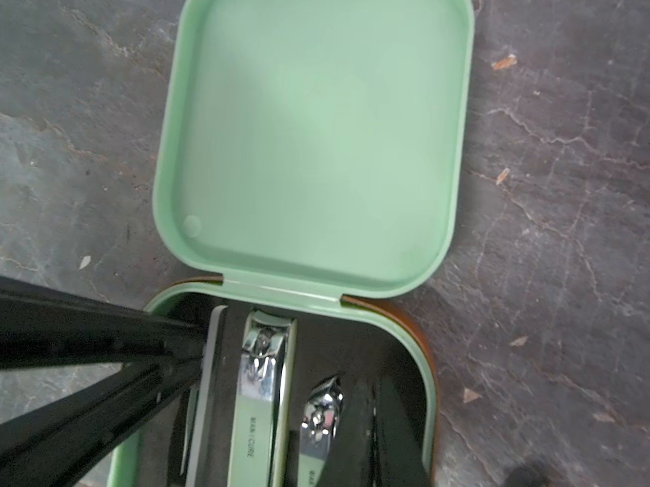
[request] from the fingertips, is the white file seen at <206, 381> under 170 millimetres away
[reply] Yes
